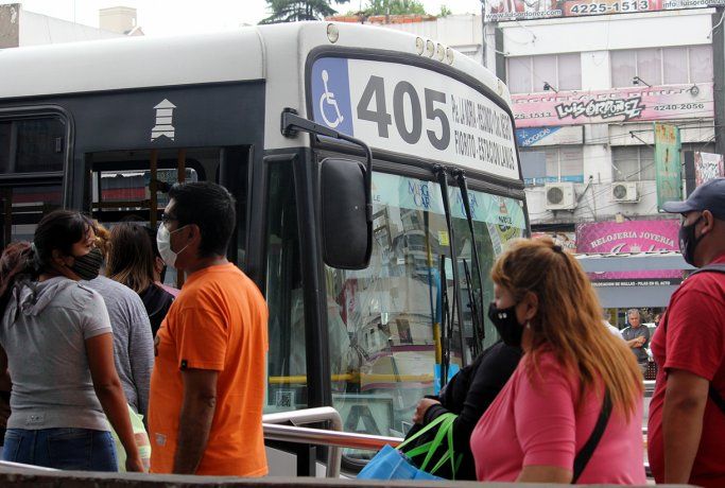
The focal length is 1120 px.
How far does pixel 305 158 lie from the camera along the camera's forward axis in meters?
5.17

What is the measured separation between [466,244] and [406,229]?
591mm

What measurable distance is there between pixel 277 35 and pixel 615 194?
34.8 metres

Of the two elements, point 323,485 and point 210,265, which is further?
point 210,265

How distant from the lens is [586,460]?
8.42 feet

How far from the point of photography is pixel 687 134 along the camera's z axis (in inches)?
1524

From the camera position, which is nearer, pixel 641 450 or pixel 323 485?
pixel 323 485

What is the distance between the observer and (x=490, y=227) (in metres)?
6.59

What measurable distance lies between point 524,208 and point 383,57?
5.94 feet

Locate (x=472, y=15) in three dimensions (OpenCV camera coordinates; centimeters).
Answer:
(394, -815, 4003)

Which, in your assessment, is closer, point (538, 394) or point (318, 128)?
point (538, 394)

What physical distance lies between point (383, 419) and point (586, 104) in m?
35.3

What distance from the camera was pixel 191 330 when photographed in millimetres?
3387

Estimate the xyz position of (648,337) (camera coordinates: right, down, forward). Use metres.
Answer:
(5.24, 1.72, 20.61)

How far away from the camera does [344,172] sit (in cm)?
515

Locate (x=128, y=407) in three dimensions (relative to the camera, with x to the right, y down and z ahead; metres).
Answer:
(-0.87, 0.61, 4.20)

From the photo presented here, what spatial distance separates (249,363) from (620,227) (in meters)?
36.1

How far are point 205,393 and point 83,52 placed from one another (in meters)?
3.12

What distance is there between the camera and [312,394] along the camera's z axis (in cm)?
508

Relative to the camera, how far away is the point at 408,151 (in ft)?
19.2

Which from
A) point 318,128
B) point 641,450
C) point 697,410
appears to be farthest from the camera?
point 318,128

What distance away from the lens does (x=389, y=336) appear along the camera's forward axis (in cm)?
551

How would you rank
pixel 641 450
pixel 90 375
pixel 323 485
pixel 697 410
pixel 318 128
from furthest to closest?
pixel 318 128
pixel 90 375
pixel 697 410
pixel 641 450
pixel 323 485
